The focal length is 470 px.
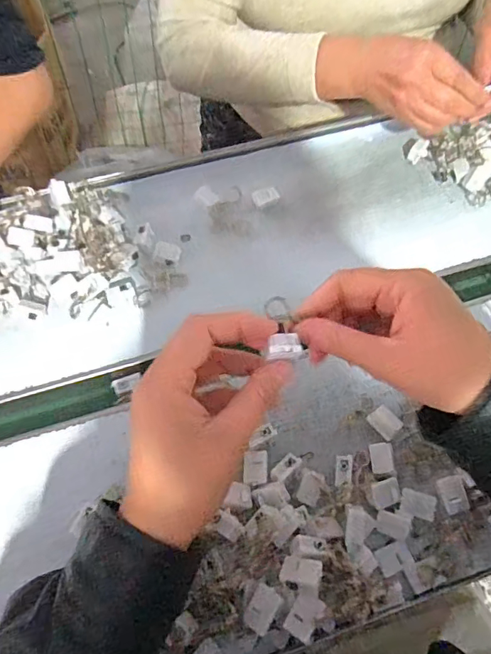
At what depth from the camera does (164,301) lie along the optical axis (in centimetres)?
47.7

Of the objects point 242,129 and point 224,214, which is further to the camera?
point 242,129

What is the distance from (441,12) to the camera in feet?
1.896

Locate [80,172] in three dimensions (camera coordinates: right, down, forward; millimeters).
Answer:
(-481, -450, 1379)

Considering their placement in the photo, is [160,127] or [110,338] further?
[160,127]

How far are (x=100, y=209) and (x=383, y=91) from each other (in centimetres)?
31.9

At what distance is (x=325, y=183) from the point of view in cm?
54.2

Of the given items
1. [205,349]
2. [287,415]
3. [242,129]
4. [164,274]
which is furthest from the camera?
[242,129]

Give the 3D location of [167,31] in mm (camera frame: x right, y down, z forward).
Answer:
(-91, -346, 554)

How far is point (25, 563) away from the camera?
0.375m

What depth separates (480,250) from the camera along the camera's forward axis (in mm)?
507

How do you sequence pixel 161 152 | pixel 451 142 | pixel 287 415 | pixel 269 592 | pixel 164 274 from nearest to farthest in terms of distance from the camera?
pixel 269 592, pixel 287 415, pixel 164 274, pixel 451 142, pixel 161 152

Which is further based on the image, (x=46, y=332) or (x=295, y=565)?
(x=46, y=332)

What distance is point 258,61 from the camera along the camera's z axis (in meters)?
0.537

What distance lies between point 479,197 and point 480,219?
2.7 centimetres

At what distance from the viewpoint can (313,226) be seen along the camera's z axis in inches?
20.49

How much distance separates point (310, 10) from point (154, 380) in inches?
19.61

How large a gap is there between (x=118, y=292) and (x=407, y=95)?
0.344 meters

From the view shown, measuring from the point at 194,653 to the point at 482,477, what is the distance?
0.755ft

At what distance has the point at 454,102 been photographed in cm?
46.3

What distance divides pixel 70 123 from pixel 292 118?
3.337 ft

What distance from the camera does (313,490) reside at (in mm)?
377

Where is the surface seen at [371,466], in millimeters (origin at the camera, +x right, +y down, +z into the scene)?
(105, 116, 396)
